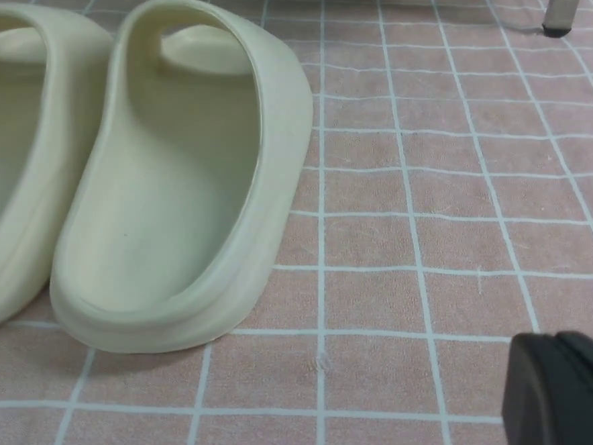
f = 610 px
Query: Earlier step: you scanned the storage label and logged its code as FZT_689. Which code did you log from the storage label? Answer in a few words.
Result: The code FZT_689
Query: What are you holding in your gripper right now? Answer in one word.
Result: Nothing
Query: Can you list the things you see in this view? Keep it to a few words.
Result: Cream slippers, tiled floor, a leg, dark gripper part
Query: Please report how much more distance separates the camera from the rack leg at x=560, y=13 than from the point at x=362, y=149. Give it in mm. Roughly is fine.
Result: 104 mm
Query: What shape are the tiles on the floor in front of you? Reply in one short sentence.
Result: The floor tiles are square.
